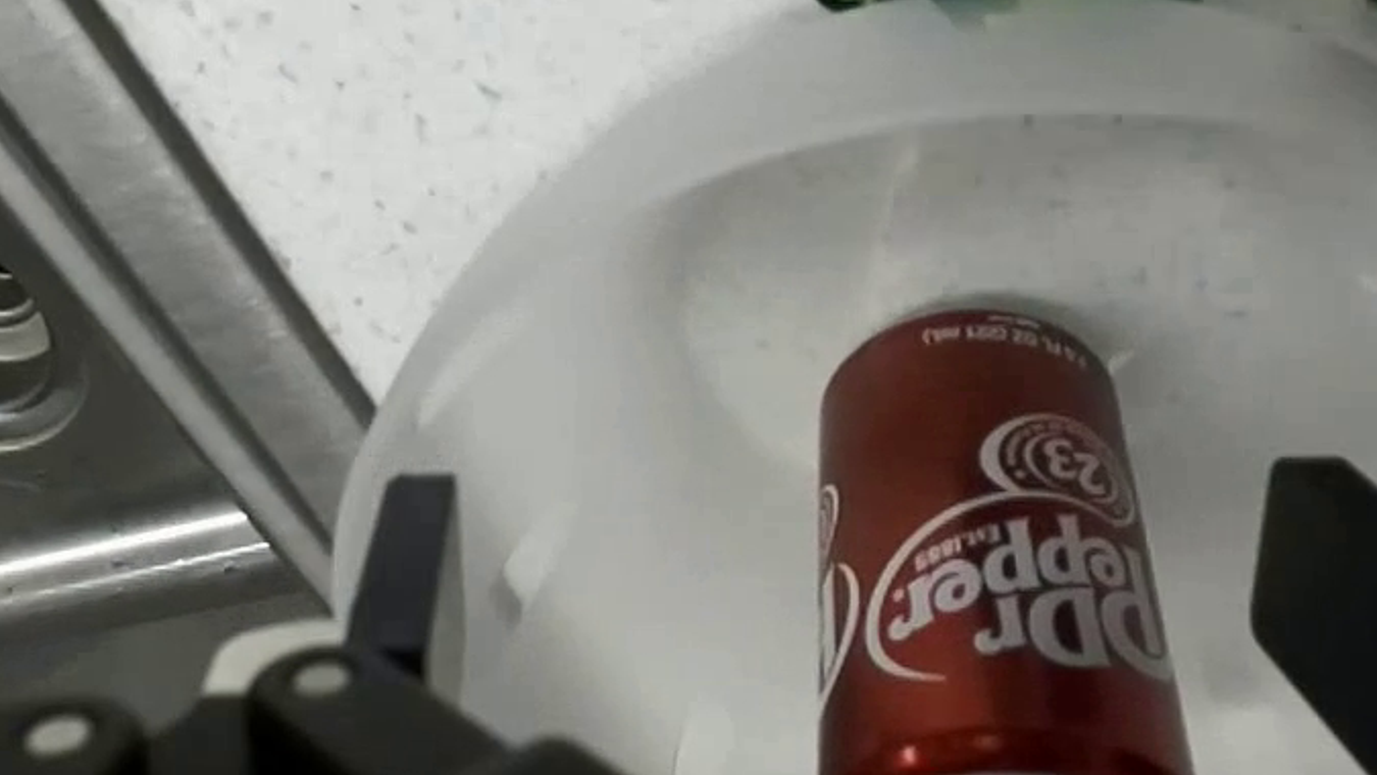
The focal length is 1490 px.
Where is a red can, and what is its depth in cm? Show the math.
Pixel: (998, 667)
Opposite edges: (823, 576), (1151, 576)
Size in pixels = 1151 - 823 = 328 px
Real size ~ 5.1 cm
Depth = focal length * real size / size in pixels = 1490 * 5.1 / 328 = 23.2 cm
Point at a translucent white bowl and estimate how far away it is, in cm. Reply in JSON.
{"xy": [1106, 158], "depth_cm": 26.1}
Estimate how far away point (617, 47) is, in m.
0.26
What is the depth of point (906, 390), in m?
0.26
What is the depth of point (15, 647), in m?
0.56
